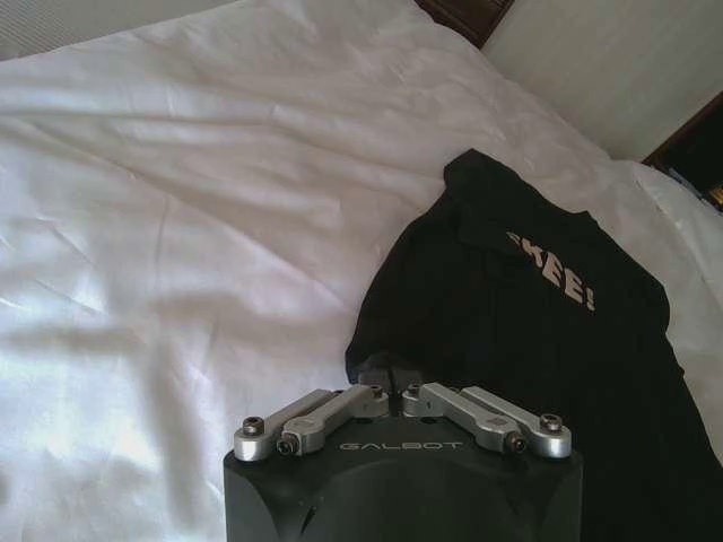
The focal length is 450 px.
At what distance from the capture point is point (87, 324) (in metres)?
0.239

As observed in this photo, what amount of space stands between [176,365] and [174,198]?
12.7 cm

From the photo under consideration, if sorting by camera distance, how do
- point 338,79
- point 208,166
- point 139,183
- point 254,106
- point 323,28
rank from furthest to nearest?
point 323,28 > point 338,79 > point 254,106 > point 208,166 > point 139,183

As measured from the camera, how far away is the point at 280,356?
0.286 metres

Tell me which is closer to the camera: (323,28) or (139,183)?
(139,183)

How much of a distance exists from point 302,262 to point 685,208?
4.535 feet

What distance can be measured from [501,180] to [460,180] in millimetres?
119

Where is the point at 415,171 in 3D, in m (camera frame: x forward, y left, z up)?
(0.586, -0.068, 0.140)

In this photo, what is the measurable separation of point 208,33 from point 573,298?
56.5cm

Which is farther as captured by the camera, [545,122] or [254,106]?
[545,122]

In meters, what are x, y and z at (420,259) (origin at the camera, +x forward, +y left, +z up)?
(0.429, -0.055, 0.017)

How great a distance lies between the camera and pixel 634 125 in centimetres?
324.3

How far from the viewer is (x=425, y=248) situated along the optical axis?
1.454ft

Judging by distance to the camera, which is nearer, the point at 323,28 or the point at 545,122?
the point at 323,28

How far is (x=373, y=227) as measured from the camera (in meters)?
0.426

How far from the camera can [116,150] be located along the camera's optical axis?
1.050 feet

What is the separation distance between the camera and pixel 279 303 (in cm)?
31.2

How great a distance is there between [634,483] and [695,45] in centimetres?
357.3

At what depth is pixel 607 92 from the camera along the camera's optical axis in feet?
10.339

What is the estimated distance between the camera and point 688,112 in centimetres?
311.8

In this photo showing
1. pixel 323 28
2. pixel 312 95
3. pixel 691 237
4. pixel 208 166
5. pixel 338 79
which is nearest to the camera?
pixel 208 166

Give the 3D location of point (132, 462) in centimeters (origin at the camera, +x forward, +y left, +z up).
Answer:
(21.7, 11.3, -9.1)

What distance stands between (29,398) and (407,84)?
2.585 ft
